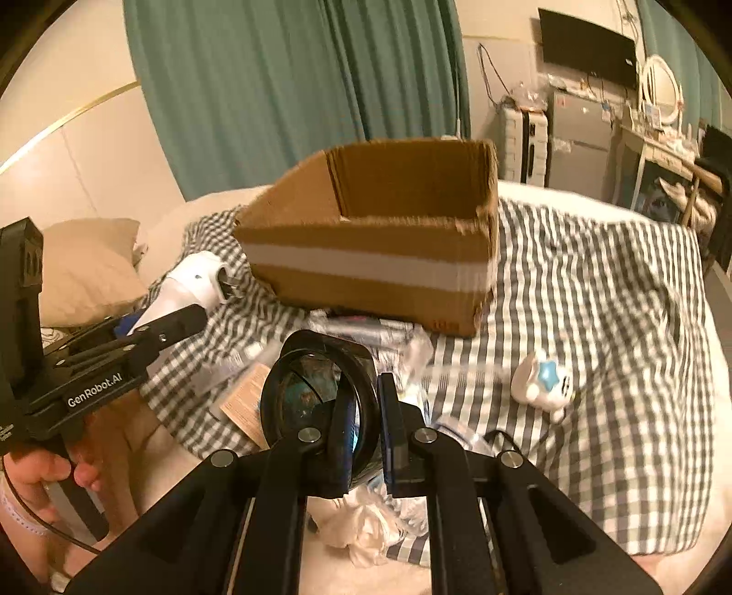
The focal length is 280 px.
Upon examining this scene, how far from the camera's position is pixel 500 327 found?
0.958 ft

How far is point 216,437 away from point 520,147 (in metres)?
1.812

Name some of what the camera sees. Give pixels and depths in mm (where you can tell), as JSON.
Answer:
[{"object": "blue star", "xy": [545, 382], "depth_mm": 198}, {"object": "black round container", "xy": [316, 403]}, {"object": "checked bedspread", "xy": [595, 298], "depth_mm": 282}, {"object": "tissue pack", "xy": [362, 327], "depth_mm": 261}, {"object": "brown card", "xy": [245, 403], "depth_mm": 264}, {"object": "pillow", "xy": [87, 270]}]

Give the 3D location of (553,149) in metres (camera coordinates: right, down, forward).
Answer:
(1.084, -0.912, 1.171)

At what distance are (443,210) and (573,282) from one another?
0.225 metres

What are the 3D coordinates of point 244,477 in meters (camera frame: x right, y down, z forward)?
(-0.034, 0.047, 0.063)

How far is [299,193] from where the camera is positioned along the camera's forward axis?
0.382 meters

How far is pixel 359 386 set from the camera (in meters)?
0.105

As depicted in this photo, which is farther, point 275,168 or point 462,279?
point 275,168

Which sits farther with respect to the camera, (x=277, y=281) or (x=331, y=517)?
(x=277, y=281)

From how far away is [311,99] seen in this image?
4.812ft

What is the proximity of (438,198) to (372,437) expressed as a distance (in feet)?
1.263

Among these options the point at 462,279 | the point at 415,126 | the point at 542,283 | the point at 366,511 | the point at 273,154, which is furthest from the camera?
the point at 415,126

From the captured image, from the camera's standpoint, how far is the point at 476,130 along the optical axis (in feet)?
5.365

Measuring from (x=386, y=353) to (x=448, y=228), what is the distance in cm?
12.5

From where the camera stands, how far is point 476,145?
0.315 m

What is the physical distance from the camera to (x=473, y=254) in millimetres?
202

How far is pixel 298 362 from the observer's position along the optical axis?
0.404 feet
